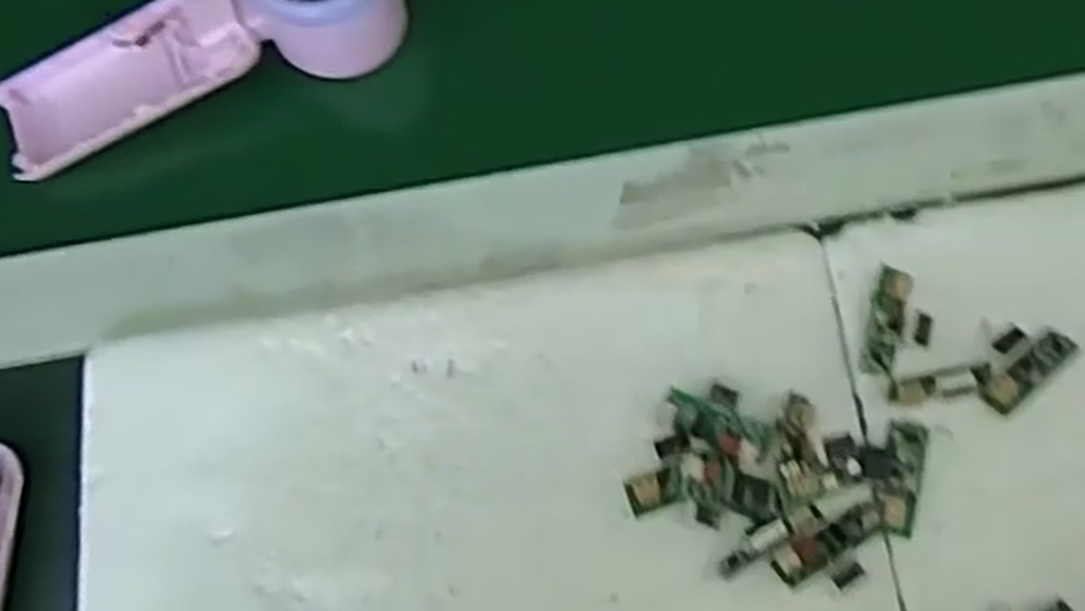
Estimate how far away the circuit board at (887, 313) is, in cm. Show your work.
Edges: (896, 268), (878, 376)
Physical span ≈ 4.0 cm
Span in the image = sqrt((896 - 878)^2 + (376 - 268)^2) = 109 px
Focal length ≈ 1020 px
Depth = focal length * physical span / span in the image = 1020 * 4.0 / 109 = 37.4 cm
